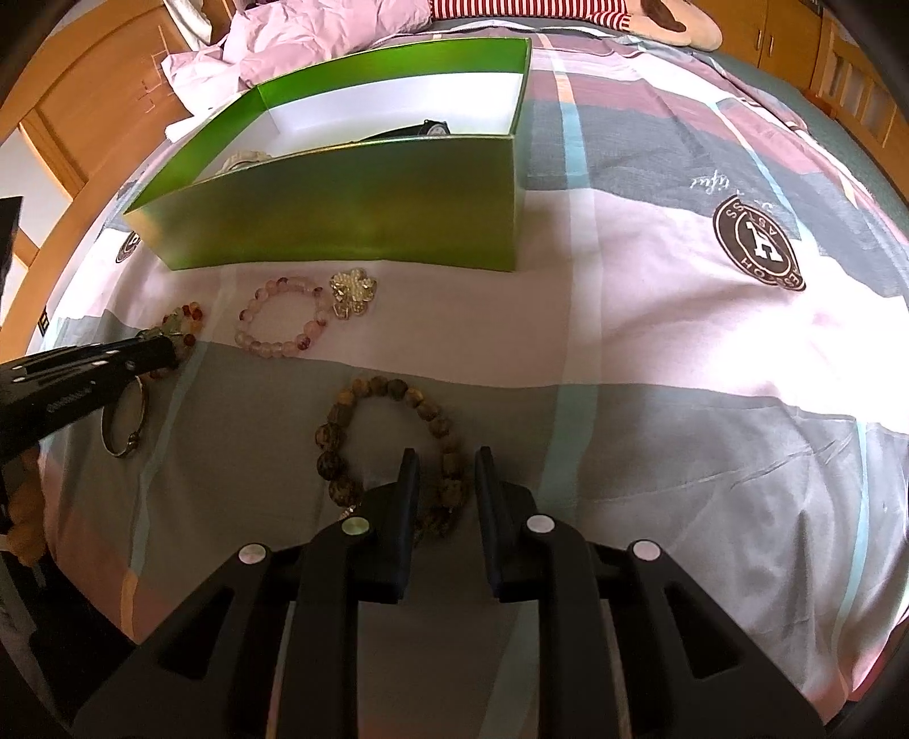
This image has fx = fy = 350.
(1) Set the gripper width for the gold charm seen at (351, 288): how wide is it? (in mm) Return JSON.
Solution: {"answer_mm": 21}
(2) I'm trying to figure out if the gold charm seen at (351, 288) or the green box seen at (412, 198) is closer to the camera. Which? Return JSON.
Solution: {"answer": "green box"}
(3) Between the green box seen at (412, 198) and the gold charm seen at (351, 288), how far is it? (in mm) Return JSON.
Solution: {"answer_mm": 53}
